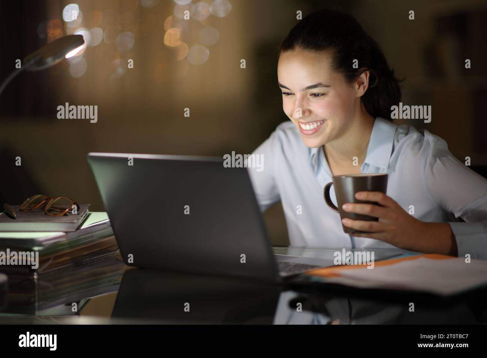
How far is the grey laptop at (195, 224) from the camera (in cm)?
192.9
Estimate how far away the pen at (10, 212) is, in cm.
205.1
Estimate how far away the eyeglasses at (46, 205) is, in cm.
209.8
